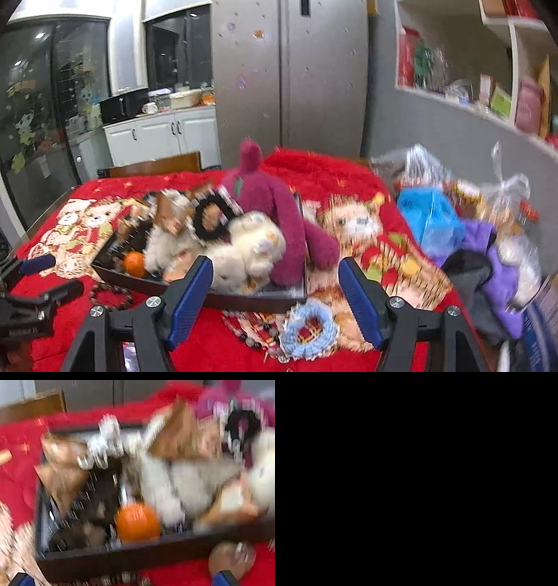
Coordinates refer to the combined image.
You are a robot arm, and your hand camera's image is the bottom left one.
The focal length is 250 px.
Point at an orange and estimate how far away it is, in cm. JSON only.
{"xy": [136, 520], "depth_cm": 19.6}
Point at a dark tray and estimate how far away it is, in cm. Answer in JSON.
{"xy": [170, 548], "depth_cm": 19.0}
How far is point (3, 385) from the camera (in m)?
1.336
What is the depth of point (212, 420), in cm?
26.0
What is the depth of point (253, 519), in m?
0.192
